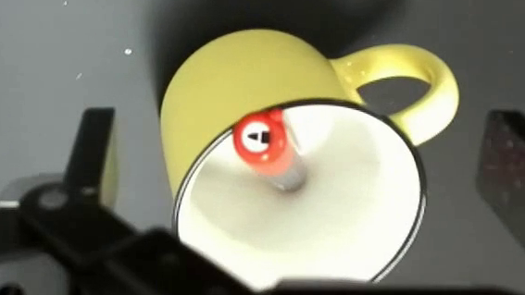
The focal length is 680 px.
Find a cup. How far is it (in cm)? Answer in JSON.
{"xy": [322, 232], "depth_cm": 27.7}
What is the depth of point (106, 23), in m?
0.303
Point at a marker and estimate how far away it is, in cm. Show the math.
Location: (265, 146)
Edges: (246, 162), (293, 144)
Apparent size = sqrt((293 - 246)**2 + (162 - 144)**2) = 50 px
Physical size ~ 1.6 cm
Depth = focal length * physical size / apparent size = 680 * 1.6 / 50 = 21.8 cm
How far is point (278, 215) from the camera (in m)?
0.296
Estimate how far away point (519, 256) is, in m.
0.397
